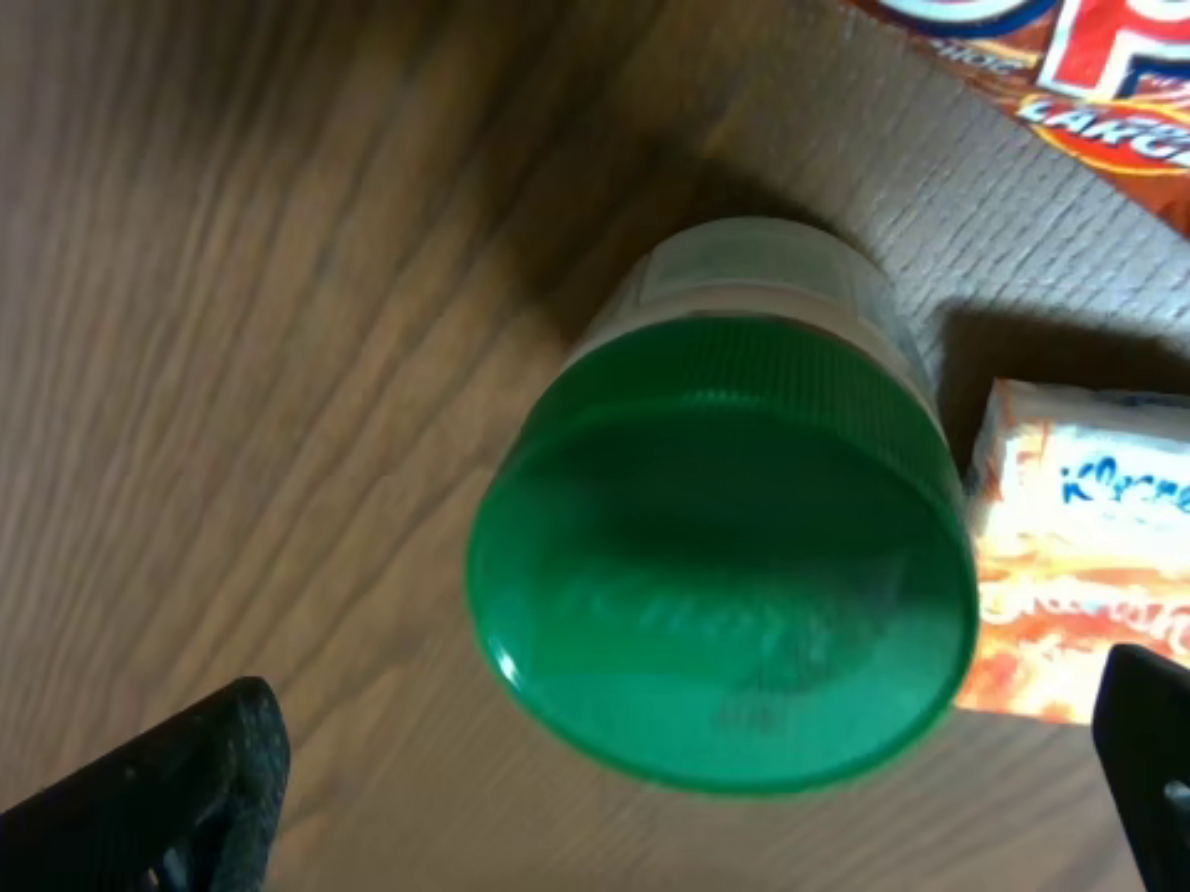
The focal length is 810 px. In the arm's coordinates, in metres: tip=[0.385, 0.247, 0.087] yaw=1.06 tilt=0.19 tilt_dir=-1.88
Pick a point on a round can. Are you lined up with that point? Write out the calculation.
Round can: at (720, 581)
Where the gripper would land: (687, 669)
Offset right in the picture ≈ 0.004 m
Offset up in the picture ≈ 0.015 m
Picture right, in the arm's axes = (cos(yaw), sin(yaw)) = (cos(1.06), sin(1.06)) = (0.489, 0.872)
Picture up, in the arm's axes = (-sin(yaw), cos(yaw)) = (-0.872, 0.489)
Move = offset right × picture right + offset up × picture up = 0.004 × (0.489, 0.872) + 0.015 × (-0.872, 0.489) = (-0.011, 0.011) m
Goal = tip + move = (0.385, 0.247) + (-0.011, 0.011) = (0.374, 0.258) m
Length of the move = √((-0.011)² + 0.011²) = 0.016 m
Lined up (within 0.02 m)? 0.016 < 0.02, so yes
